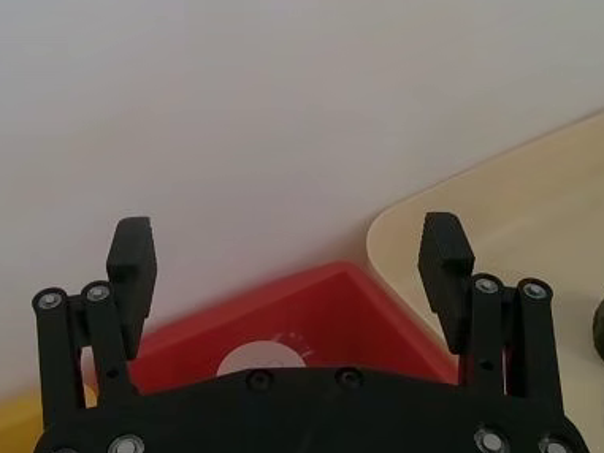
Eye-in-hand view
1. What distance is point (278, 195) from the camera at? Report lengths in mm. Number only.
382
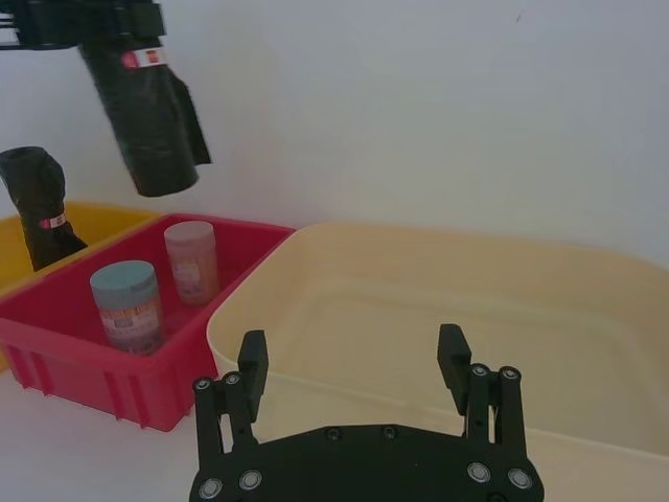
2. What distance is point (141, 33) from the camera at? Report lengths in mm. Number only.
248
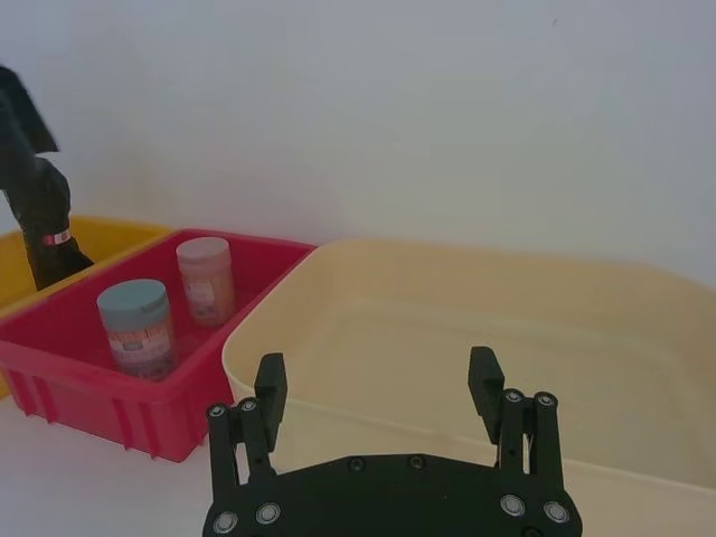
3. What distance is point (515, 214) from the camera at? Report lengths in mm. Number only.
411
